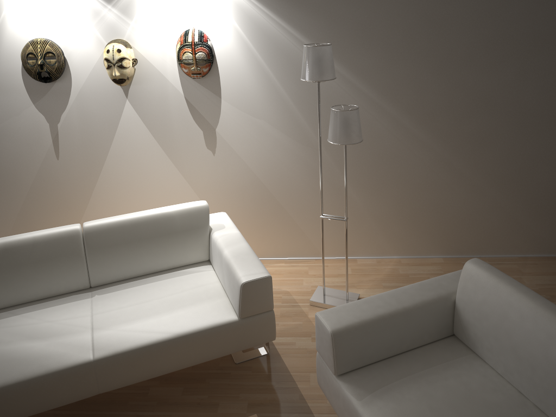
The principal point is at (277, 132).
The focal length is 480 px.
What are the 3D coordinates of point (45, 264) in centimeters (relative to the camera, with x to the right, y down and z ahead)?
(-127, 72, 259)

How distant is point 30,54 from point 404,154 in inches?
107

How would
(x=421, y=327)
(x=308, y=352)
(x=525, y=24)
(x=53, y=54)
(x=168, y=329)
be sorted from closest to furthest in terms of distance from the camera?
(x=421, y=327), (x=168, y=329), (x=308, y=352), (x=525, y=24), (x=53, y=54)

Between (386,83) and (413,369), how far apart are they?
185 cm

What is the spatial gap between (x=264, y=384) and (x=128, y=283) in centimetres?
94

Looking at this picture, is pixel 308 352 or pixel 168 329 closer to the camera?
pixel 168 329

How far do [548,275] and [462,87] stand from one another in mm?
1433

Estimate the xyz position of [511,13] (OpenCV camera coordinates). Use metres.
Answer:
(1.52, -0.77, 3.10)

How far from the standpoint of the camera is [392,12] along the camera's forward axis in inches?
124

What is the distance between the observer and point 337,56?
3.24 metres

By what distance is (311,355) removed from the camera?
2644 mm

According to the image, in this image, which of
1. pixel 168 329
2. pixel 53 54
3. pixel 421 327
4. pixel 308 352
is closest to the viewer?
pixel 421 327

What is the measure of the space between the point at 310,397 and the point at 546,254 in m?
2.20

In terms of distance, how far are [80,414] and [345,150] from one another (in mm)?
1926

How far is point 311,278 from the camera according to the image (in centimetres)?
339

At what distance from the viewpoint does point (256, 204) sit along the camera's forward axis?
3.56 meters

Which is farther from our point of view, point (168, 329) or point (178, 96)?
point (178, 96)

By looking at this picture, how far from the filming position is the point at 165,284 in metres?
2.69

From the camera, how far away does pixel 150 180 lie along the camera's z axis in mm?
3562

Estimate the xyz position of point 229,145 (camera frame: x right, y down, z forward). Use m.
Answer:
(-0.35, 0.10, 3.45)

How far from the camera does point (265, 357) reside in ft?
8.71

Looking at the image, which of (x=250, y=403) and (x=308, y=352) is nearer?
(x=250, y=403)

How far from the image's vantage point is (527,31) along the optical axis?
3119 mm
